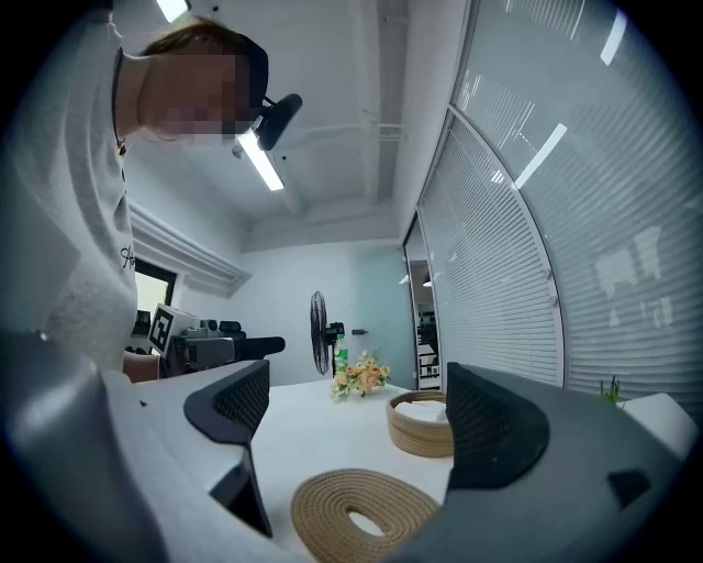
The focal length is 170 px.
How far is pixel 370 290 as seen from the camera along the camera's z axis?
239.8 cm

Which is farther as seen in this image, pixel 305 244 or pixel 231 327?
pixel 305 244

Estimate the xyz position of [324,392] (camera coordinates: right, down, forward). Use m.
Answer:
(-0.120, 0.457, 0.625)

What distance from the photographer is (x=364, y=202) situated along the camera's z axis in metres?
2.923

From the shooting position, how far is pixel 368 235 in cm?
271.5

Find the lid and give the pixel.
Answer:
[367,511]

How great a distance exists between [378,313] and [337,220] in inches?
69.42

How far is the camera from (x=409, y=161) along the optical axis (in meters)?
1.656

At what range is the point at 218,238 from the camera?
7.549ft

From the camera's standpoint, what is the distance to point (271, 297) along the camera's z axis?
251.7 centimetres

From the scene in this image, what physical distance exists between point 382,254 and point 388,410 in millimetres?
2364

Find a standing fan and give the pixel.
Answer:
(320, 331)

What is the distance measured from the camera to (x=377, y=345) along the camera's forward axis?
2.202 meters

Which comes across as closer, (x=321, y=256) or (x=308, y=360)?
(x=308, y=360)

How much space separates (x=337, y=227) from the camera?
281.0 centimetres

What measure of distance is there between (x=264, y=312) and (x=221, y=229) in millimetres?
1654

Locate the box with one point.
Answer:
[424, 422]

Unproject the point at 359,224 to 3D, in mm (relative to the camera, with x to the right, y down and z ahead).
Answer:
(117, -1020, 2791)

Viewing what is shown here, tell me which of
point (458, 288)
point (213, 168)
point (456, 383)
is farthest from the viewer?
point (213, 168)

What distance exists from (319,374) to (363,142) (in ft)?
10.508
